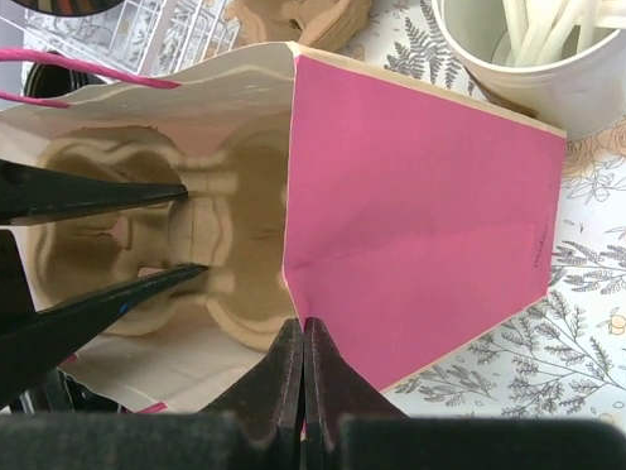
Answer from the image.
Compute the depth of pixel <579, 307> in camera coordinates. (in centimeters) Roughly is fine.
Around 35 cm
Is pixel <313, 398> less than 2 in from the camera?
No
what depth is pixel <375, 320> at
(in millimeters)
Around 170 mm
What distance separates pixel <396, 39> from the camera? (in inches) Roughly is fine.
Around 17 in
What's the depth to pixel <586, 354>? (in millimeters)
Around 346 mm
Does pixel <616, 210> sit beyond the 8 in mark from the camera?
Yes
